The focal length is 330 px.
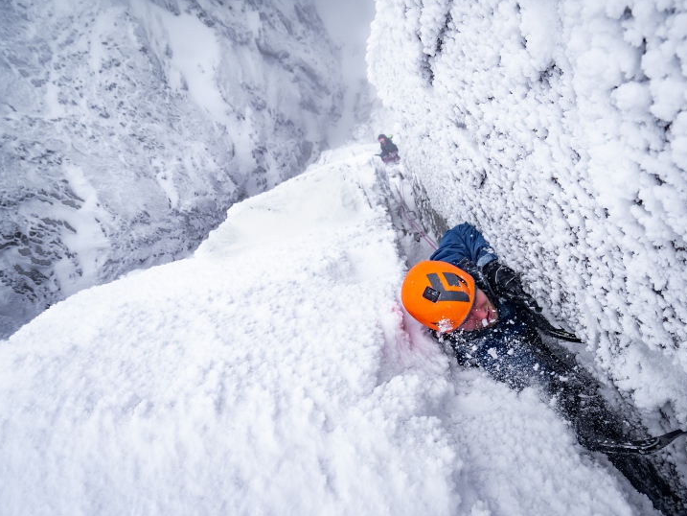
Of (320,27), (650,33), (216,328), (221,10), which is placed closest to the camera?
(650,33)

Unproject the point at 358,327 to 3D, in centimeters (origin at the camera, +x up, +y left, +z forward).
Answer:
(-31, -6, 155)

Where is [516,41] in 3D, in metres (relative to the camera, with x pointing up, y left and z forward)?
(0.75, -0.60, 1.09)

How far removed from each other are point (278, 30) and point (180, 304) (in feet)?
29.6

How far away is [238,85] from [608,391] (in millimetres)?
7647

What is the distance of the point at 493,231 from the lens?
1.98 m

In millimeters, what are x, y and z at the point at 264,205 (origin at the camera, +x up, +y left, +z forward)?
(537, 785, 3148)

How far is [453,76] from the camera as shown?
1556 mm

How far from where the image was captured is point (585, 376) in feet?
5.02

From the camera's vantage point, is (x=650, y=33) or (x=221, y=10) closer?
(x=650, y=33)

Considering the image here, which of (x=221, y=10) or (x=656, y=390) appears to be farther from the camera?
(x=221, y=10)

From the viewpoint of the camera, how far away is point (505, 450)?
3.96 ft

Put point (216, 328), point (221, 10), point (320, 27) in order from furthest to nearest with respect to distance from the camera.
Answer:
1. point (320, 27)
2. point (221, 10)
3. point (216, 328)

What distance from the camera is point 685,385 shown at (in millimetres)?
1135

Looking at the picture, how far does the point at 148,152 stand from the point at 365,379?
600 centimetres

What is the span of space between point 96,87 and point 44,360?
5.68 meters

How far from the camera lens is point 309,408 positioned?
1.14 meters

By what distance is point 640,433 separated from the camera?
1365 mm

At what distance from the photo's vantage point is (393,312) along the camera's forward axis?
172 cm

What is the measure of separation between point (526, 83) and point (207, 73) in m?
6.92

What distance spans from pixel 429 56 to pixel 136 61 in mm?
6129

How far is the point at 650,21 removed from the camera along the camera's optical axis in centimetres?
67

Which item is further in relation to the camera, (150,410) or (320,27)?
(320,27)
